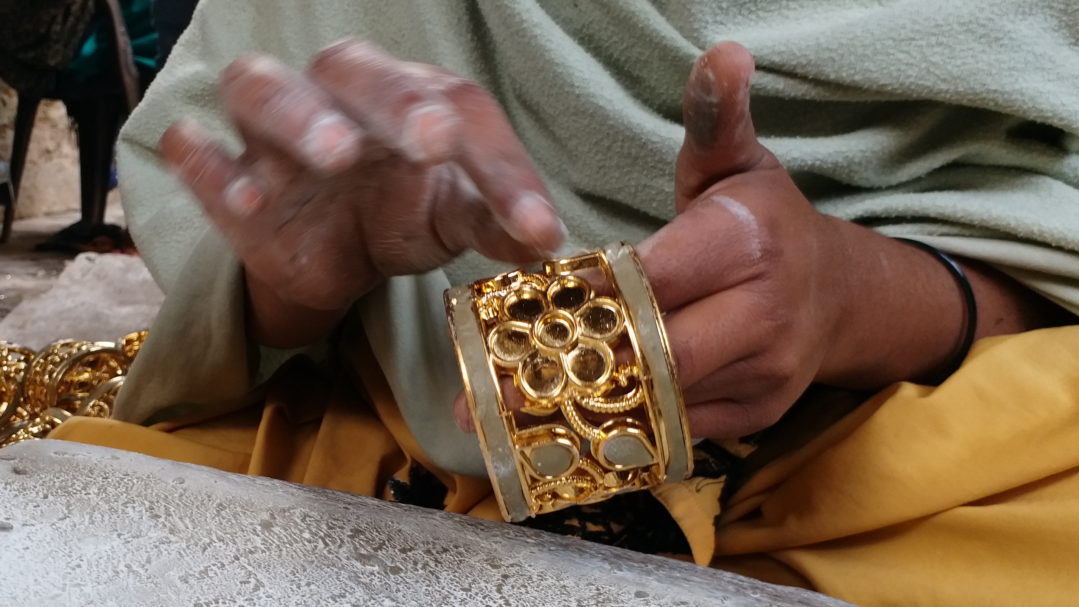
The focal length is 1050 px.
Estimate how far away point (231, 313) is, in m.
0.381
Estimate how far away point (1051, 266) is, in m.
0.370
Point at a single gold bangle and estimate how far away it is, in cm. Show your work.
Pixel: (570, 383)
Endpoints: (537, 273), (606, 496)
Apparent size = √((606 − 537)² + (496 − 273)²) = 233 px
Physical size ≈ 6.7 cm
Distance from the camera = focal length × physical size / apparent size = 1050 × 6.7 / 233 = 30.2 cm
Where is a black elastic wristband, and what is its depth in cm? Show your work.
Pixel: (969, 312)
Endpoints: (944, 253), (959, 367)
Apparent size = √((959 − 944)² + (367 − 253)²) = 115 px
Physical size ≈ 4.2 cm
Distance from the camera = focal length × physical size / apparent size = 1050 × 4.2 / 115 = 38.3 cm
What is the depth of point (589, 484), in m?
0.310
